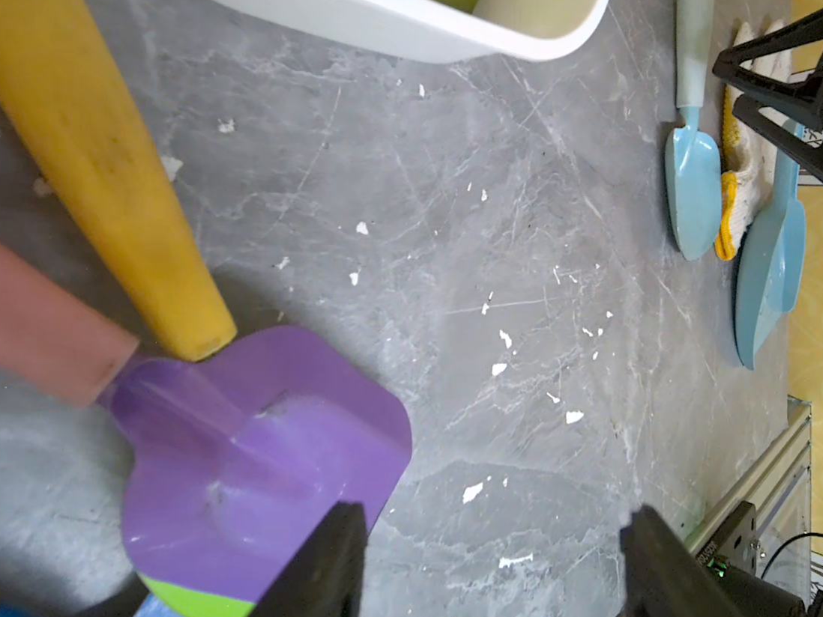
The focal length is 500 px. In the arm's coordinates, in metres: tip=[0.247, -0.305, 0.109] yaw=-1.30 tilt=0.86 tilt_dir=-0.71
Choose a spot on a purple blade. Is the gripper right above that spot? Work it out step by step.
Purple blade: at (263, 433)
Spot straight below the gripper: (312, 429)
Gap right in the image: about -0.015 m
Gap up in the image: about 0.003 m
Image right, in the arm's axes = (cos(yaw), sin(yaw)) = (cos(-1.30), sin(-1.30)) = (0.267, -0.964)
Image up, in the arm's axes = (-sin(yaw), cos(yaw)) = (0.964, 0.267)
Move = gap right * image right + gap up * image up = -0.015 * (0.267, -0.964) + 0.003 * (0.964, 0.267) = (-0.001, 0.015) m
Target = tip + move = (0.247, -0.305) + (-0.001, 0.015) = (0.246, -0.290) m
Length of the move = sqrt((-0.001)^2 + 0.015^2) = 0.015 m
Lined up (within 0.02 m)? 0.015 < 0.02, so yes
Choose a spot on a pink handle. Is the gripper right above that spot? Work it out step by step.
Pink handle: at (48, 339)
Spot straight below the gripper: (312, 429)
Gap right in the image: about -0.058 m
Gap up in the image: about 0.033 m
Image right, in the arm's axes = (cos(yaw), sin(yaw)) = (cos(-1.30), sin(-1.30)) = (0.267, -0.964)
Image up, in the arm's axes = (-sin(yaw), cos(yaw)) = (0.964, 0.267)
Move = gap right * image right + gap up * image up = -0.058 * (0.267, -0.964) + 0.033 * (0.964, 0.267) = (0.016, 0.065) m
Target = tip + move = (0.247, -0.305) + (0.016, 0.065) = (0.263, -0.240) m
Length of the move = sqrt(0.016^2 + 0.065^2) = 0.067 m
Lined up (within 0.02 m)? 0.067 >= 0.02, so no
